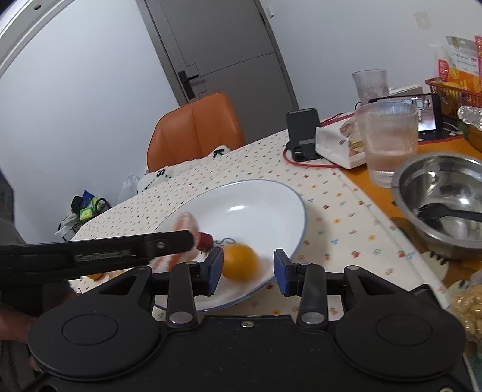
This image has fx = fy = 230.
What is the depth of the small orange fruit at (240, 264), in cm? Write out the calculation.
Real size ≈ 3.4 cm
Edges: (240, 281), (241, 243)
Apparent size = √((241 − 240)² + (281 − 243)²) = 38 px
Distance = focal length × real size ÷ apparent size = 230 × 3.4 ÷ 38 = 20.6 cm
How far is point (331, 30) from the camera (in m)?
0.792
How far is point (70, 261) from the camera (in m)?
0.088
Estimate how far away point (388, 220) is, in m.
0.205
